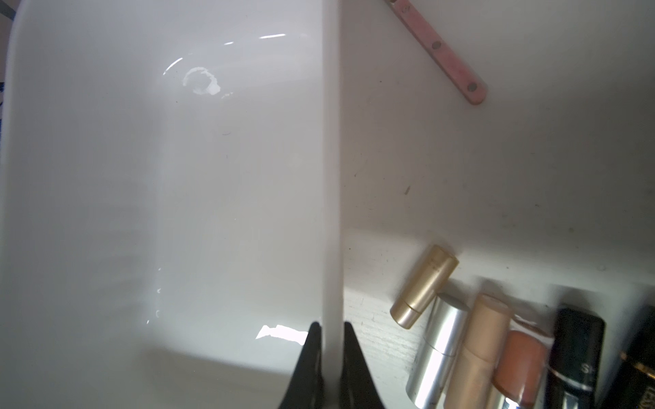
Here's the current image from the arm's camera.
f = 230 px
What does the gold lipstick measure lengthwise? 65 millimetres.
